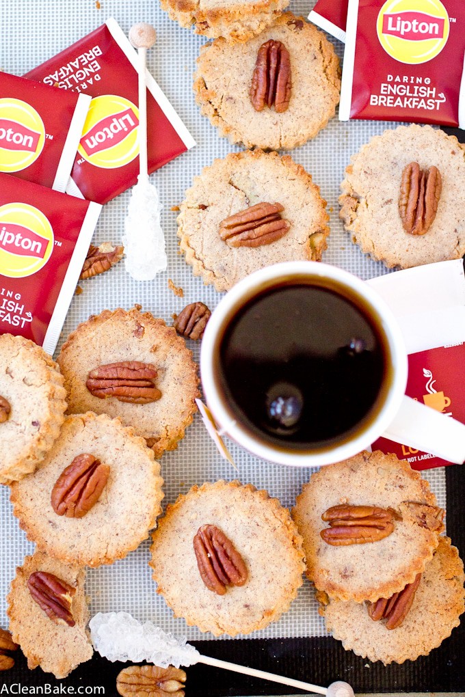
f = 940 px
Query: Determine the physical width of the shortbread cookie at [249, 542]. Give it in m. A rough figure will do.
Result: 0.07 m
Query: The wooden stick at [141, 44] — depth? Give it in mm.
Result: 422 mm
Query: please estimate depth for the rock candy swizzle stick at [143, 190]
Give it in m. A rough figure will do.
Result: 0.43 m
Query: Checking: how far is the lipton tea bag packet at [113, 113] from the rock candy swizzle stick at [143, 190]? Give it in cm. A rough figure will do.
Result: 4 cm
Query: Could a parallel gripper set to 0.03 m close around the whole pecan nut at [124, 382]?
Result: Yes
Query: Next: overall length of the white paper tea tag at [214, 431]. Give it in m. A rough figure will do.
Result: 0.03 m
